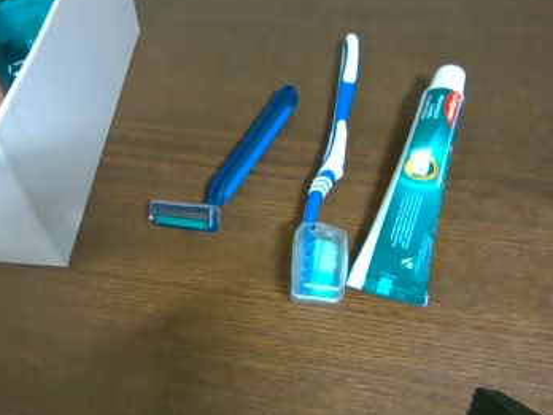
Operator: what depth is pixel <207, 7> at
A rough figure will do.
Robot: 15 inches
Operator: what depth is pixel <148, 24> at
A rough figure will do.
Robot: 14 inches
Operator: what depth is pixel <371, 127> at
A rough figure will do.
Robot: 12 inches
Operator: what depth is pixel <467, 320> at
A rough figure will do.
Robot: 9 inches
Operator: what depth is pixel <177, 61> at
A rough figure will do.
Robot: 13 inches
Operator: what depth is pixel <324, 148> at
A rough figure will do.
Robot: 12 inches
